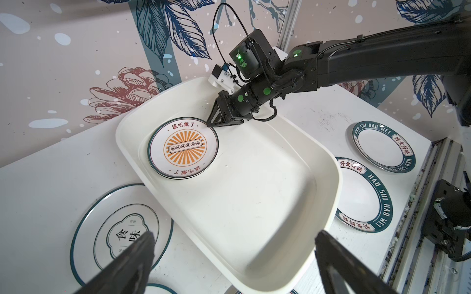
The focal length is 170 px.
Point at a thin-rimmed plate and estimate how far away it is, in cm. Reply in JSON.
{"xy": [365, 204], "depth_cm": 41.0}
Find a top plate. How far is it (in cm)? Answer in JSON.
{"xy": [381, 145], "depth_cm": 52.4}
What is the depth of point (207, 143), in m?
0.458
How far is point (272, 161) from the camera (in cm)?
45.6
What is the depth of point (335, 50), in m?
0.255
